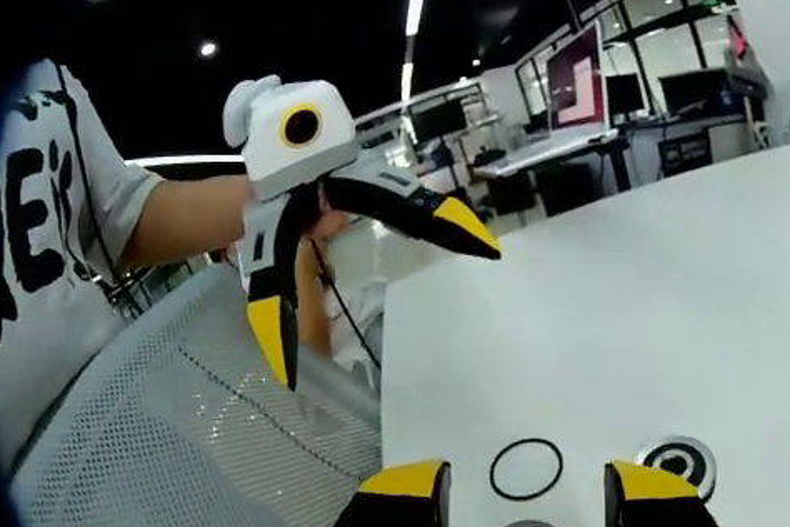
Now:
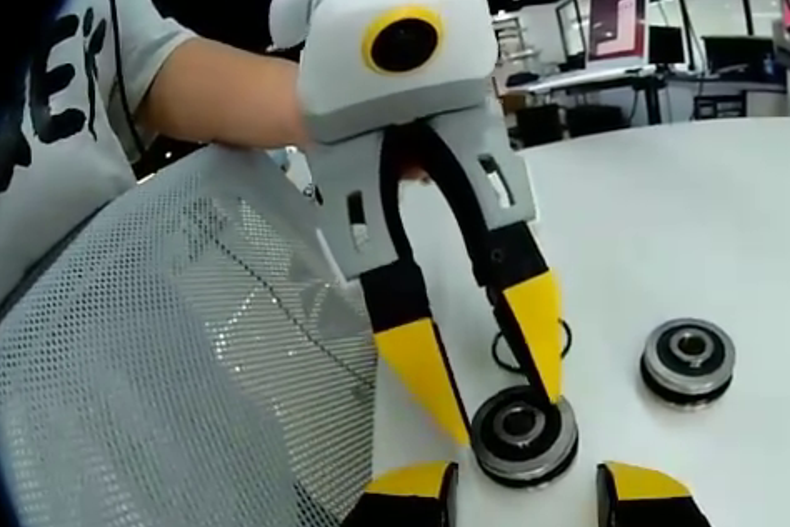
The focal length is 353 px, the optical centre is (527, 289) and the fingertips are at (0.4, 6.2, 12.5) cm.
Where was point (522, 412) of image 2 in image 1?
out of view
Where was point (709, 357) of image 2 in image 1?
[691, 472]
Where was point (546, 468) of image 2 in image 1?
out of view
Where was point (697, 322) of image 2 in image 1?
[679, 437]
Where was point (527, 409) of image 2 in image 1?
out of view
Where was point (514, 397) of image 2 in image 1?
out of view
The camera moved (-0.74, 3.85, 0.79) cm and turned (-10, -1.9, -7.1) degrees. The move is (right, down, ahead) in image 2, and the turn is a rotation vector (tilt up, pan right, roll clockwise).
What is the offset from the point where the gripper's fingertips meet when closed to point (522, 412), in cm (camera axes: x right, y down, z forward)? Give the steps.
Same point in image 1: out of view, so can't triangulate
Estimated depth ≈ 13.3 cm
Right of the camera ≈ -0.2 cm
Down from the camera ≈ 4.9 cm
From the fingertips = (right, down, depth) - fingertips = (-0.2, 4.9, 13.3) - (0.4, 6.2, 12.5) = (-0.6, -1.3, 0.8) cm
Would closing now pinch that exact spot? maybe
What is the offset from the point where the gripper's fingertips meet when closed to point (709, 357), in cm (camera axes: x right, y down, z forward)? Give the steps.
Same point in image 1: (691, 472)
Lens distortion: too large to triangulate
Estimated depth ≈ 13.3 cm
Right of the camera ≈ 7.6 cm
Down from the camera ≈ 2.9 cm
From the fingertips = (right, down, depth) - fingertips = (7.6, 2.9, 13.3) - (0.4, 6.2, 12.5) = (7.2, -3.3, 0.8) cm
Would closing now pinch that exact spot? no
